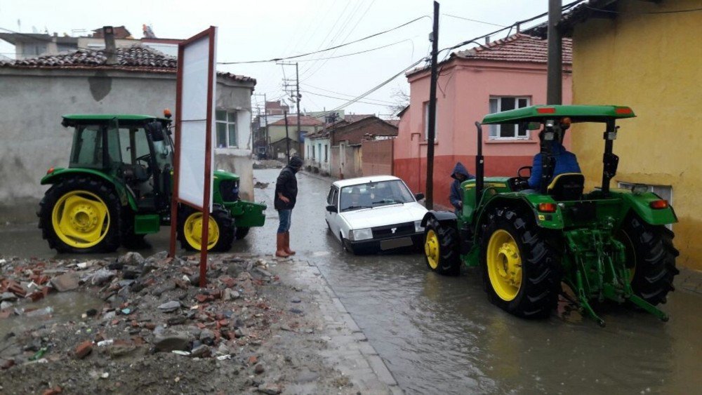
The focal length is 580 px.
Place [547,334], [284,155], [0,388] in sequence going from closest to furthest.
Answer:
[0,388] < [547,334] < [284,155]

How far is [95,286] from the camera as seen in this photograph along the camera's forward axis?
7484 millimetres

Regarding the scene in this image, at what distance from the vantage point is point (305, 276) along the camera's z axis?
8570 millimetres

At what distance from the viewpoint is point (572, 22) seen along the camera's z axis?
404 inches

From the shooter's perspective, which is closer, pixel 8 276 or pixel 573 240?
pixel 573 240

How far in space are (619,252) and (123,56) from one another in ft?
52.1

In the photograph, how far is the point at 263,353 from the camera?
507 centimetres

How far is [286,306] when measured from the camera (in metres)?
6.70

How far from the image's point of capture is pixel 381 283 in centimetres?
820

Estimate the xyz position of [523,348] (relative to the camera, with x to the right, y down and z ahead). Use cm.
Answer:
(163, 143, 546)

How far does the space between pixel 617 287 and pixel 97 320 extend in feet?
17.6

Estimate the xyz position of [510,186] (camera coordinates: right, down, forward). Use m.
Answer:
(2.15, -0.14, 7.79)

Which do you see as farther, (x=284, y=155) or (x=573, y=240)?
(x=284, y=155)

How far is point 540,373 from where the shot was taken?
191 inches

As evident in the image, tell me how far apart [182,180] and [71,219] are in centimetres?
395

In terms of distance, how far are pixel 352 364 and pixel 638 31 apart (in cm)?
761

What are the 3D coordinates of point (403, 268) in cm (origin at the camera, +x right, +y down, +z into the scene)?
(84, 113, 920)

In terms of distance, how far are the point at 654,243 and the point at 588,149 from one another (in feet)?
16.2

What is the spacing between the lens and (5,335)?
5.67 m

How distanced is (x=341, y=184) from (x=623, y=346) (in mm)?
7071

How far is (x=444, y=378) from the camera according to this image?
483 cm

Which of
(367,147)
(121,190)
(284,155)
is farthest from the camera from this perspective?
(284,155)
